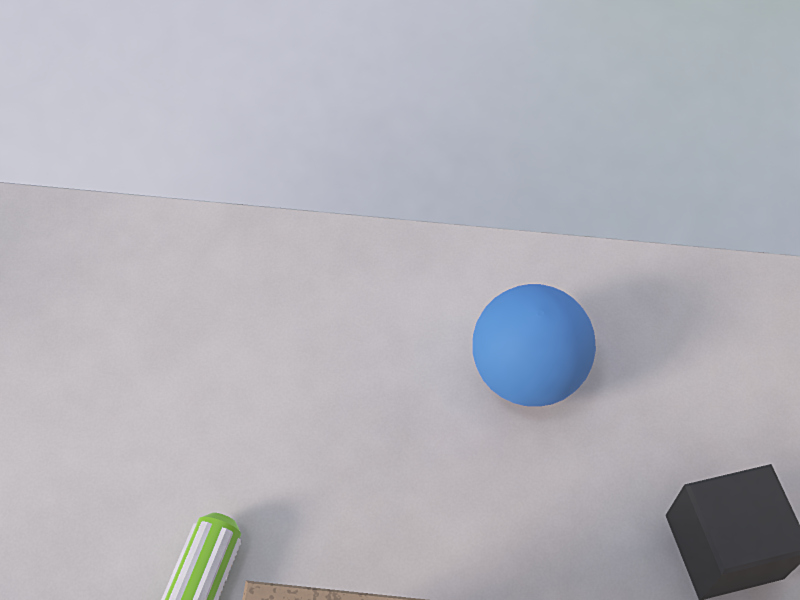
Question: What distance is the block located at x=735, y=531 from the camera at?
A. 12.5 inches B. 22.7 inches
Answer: A

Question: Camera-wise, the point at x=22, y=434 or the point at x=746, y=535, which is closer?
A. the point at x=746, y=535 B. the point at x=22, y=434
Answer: A

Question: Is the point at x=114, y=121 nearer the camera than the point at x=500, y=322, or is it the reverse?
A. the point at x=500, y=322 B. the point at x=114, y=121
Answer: A

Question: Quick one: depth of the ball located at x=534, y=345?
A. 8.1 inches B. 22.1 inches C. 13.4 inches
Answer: C

